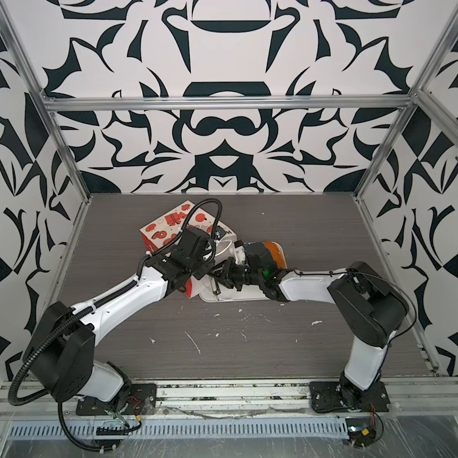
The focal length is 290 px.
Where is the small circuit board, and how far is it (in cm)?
(358, 429), 71.9 cm
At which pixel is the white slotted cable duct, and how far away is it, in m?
(179, 427), 0.714 m
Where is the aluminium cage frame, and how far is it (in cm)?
(410, 100), 93.4 cm
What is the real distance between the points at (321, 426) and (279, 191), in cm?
85.8
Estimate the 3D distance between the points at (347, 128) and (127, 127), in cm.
79.9
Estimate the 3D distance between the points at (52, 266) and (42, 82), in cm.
61.2
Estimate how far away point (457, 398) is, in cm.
76.4
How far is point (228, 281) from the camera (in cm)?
83.1
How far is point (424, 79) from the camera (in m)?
0.880
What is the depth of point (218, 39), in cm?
82.6
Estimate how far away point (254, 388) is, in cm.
77.7
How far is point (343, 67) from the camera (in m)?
0.887
